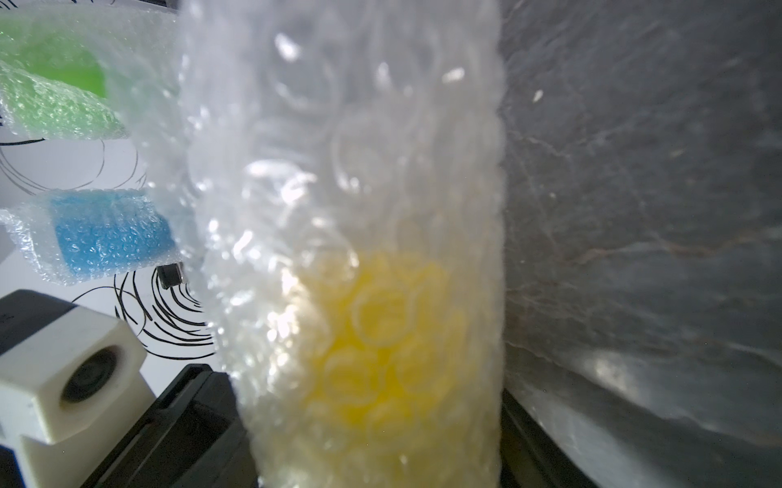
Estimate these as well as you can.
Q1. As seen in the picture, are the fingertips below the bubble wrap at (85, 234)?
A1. Yes.

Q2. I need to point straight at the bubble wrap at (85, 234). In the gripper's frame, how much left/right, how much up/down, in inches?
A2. It's 11.2in left and 0.8in down in the gripper's frame.

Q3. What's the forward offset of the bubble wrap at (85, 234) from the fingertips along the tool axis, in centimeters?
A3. Looks like 16.9cm.

